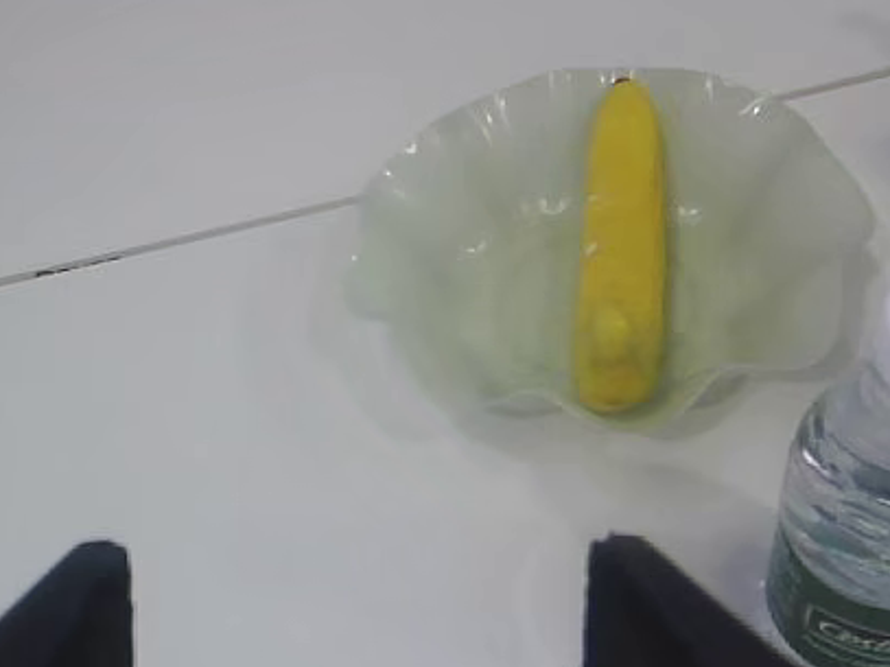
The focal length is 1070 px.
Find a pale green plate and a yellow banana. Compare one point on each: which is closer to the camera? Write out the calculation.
Pale green plate: at (469, 224), depth ≈ 53.2 cm
Yellow banana: at (619, 324), depth ≈ 38.2 cm
Depths: 38.2 < 53.2
Answer: yellow banana
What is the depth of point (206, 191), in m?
0.626
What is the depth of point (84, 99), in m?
0.715
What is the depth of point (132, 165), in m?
0.657
